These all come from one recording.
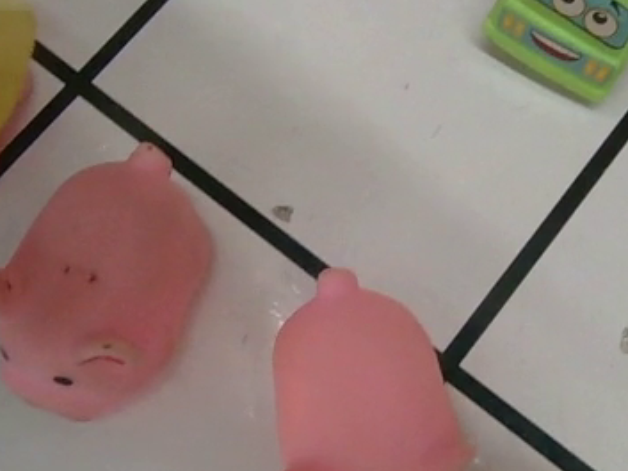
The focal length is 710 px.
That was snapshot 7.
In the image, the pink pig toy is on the left.
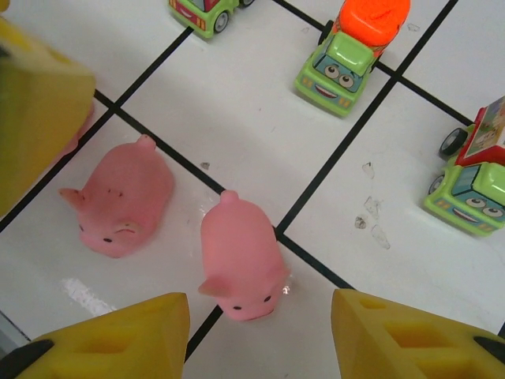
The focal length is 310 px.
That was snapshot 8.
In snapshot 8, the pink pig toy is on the left.
